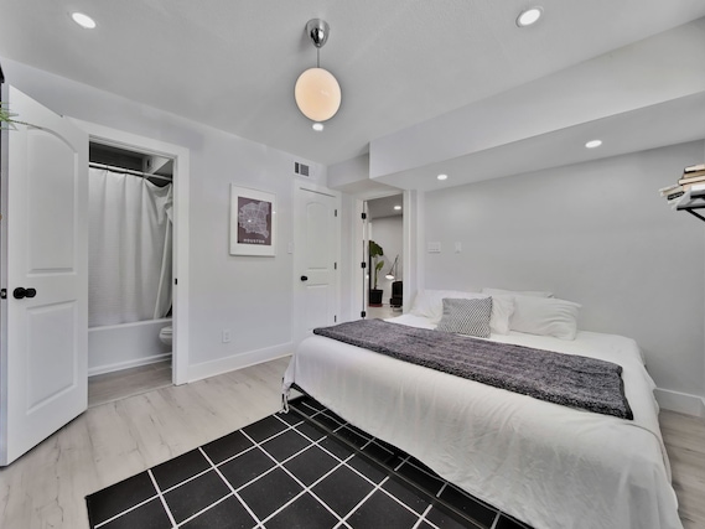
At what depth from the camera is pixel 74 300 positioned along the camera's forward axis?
2180 mm

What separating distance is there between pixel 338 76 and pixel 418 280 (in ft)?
7.80

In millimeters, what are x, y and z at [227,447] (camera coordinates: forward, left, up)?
(1818, 763, -1131)

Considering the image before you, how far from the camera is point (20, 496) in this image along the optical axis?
149 cm

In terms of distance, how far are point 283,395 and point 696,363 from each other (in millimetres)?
3117

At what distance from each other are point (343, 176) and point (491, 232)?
6.50 ft

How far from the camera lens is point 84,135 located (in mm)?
2247

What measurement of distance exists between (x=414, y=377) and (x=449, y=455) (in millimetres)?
378

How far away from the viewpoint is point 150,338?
11.4 feet

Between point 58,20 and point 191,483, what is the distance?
8.56ft

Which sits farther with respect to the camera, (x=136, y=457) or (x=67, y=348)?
(x=67, y=348)

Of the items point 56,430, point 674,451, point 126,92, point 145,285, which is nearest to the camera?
point 674,451

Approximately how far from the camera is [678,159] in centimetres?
209

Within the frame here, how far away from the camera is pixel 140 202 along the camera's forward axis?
3519 mm

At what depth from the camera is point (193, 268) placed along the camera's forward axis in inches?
113

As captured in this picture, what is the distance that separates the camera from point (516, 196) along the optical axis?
2882 mm

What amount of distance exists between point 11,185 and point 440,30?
261 cm

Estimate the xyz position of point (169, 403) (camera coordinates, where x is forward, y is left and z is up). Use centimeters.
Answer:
(241, 147, -112)

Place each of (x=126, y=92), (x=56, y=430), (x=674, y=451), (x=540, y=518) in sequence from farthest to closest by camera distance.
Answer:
(x=126, y=92)
(x=56, y=430)
(x=674, y=451)
(x=540, y=518)

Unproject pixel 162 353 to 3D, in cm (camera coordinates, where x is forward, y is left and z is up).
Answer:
(354, 223, -106)

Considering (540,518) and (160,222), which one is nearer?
(540,518)

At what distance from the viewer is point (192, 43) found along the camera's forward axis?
1820 millimetres

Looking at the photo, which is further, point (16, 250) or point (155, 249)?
point (155, 249)
